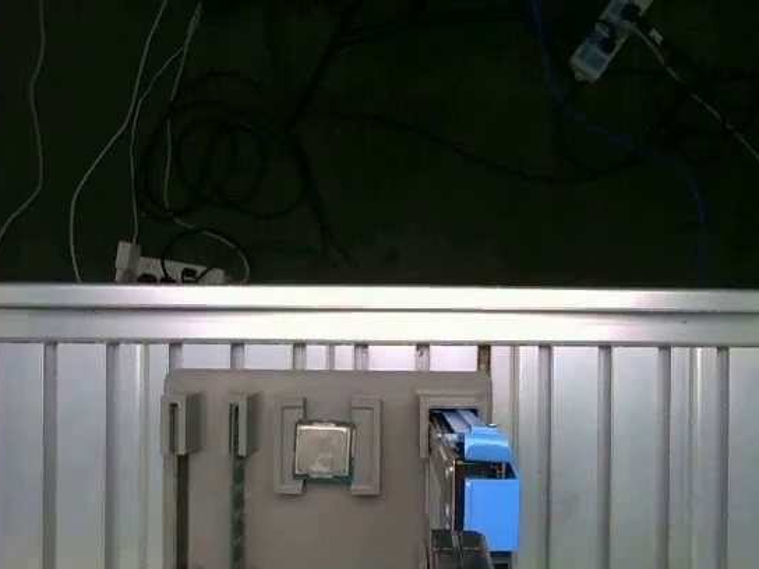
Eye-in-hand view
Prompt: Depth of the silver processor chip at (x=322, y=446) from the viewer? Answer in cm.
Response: approximately 34 cm

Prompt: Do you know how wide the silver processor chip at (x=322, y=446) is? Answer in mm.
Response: approximately 34 mm

